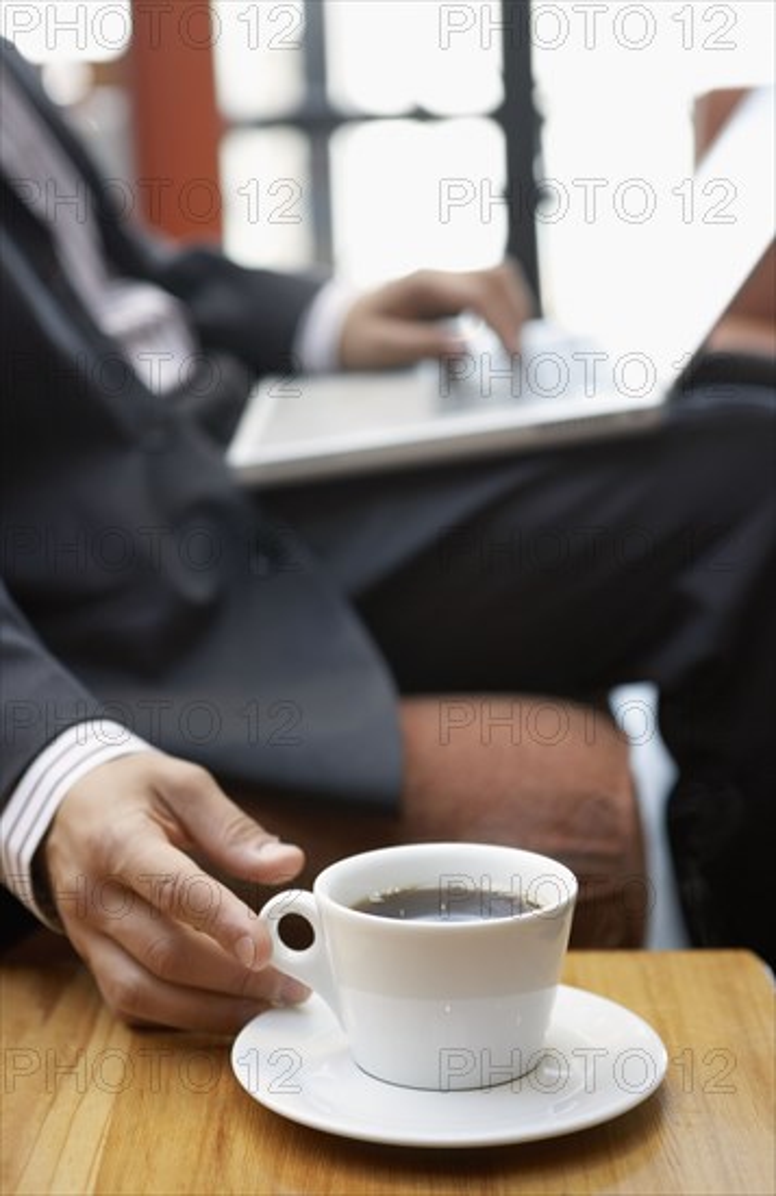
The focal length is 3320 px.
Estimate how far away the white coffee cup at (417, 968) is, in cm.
114.9
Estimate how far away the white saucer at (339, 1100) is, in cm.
115.3
